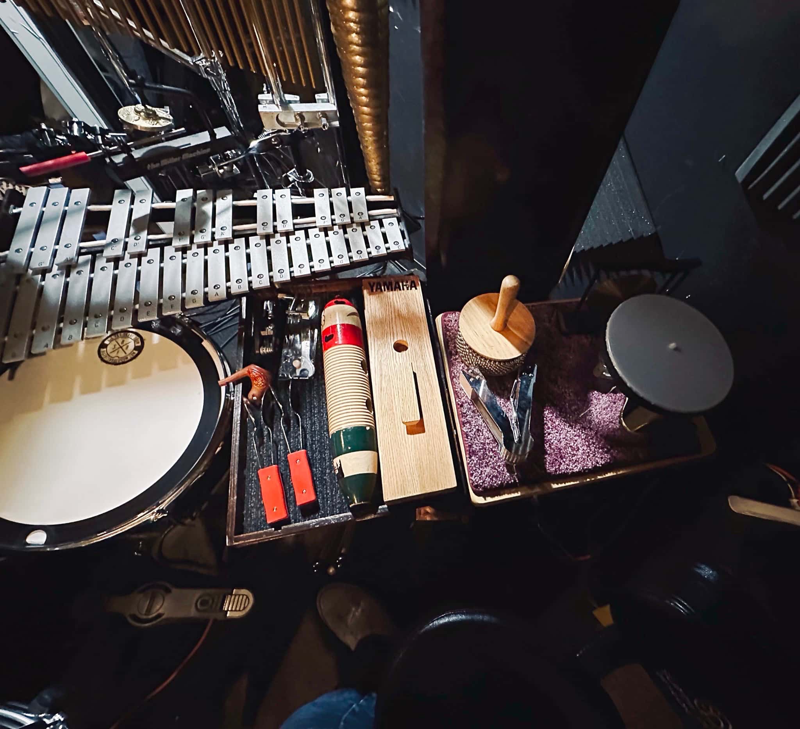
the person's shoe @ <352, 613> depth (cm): 114.0
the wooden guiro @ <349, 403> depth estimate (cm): 86.1
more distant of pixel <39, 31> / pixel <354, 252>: pixel <39, 31>
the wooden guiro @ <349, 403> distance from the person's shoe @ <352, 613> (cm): 53.7
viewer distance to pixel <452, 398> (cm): 88.6
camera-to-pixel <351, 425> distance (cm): 84.2
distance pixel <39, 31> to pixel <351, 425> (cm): 113.8
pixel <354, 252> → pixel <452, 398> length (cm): 32.7
